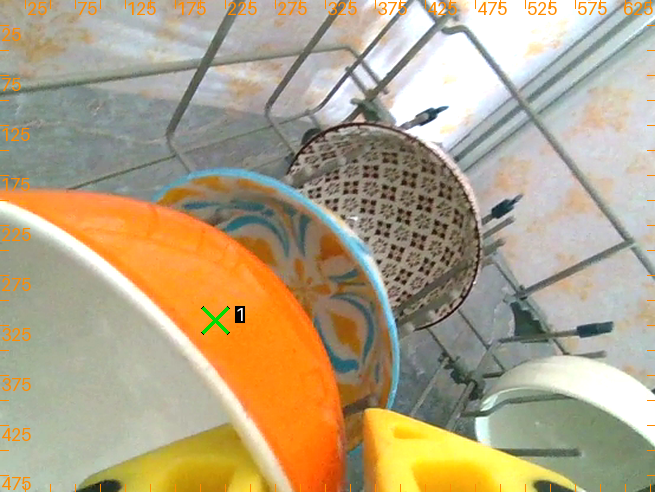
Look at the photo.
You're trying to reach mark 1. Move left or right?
left
